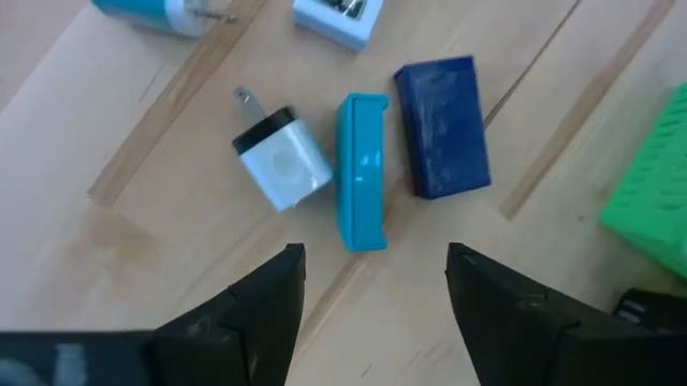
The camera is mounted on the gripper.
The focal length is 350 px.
The gripper's vertical error to the dark blue block at 435,84, expressed in its own frame, is 50 mm up.
The arm's lateral step to align the jaws with the dark blue block at 435,84 is 29 mm right.
The dark blue block at 435,84 lies at roughly 153 mm from the camera.
